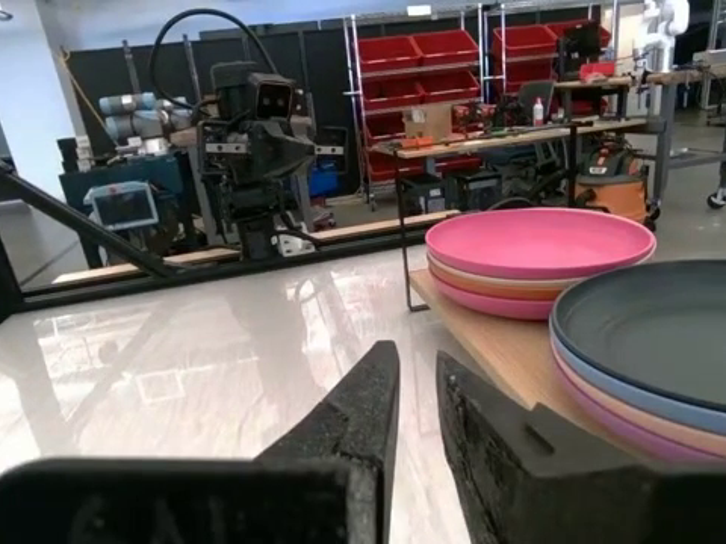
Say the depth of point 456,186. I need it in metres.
Roughly 2.94 meters
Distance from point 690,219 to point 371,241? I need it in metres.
Roughly 3.17 meters
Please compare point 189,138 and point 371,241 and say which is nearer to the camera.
Point 371,241
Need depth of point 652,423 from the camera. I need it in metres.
Roughly 0.23 meters
